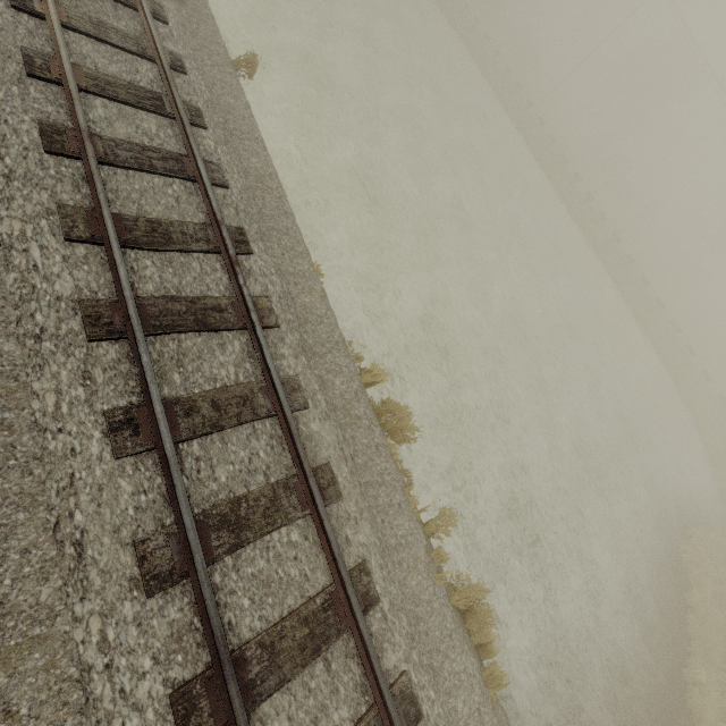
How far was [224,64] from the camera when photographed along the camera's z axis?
833 cm

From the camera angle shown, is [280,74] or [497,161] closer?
[280,74]

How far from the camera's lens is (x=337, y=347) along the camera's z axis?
6645mm

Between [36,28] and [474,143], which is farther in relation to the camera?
[474,143]

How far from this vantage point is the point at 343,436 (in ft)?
19.2

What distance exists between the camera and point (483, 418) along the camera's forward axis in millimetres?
10008

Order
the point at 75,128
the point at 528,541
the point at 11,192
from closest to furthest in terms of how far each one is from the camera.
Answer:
the point at 11,192 < the point at 75,128 < the point at 528,541

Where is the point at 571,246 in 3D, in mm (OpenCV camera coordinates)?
(14004, -7823, 24422)

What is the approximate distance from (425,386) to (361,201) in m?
6.34

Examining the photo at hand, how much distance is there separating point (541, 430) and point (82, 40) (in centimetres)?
1383

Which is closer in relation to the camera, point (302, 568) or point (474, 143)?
point (302, 568)

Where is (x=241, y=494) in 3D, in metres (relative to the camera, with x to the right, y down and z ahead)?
(-1.50, 1.61, 4.46)

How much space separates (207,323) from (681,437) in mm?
24988

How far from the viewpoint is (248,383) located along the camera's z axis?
5082 mm

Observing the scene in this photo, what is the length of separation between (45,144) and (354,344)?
5.76 metres

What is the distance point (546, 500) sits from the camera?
9898mm

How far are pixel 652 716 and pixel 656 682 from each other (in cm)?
90

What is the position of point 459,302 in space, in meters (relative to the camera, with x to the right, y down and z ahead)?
(3.26, -2.04, 12.22)

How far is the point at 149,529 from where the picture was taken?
379 cm

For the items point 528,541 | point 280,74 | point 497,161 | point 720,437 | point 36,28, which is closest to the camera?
point 36,28
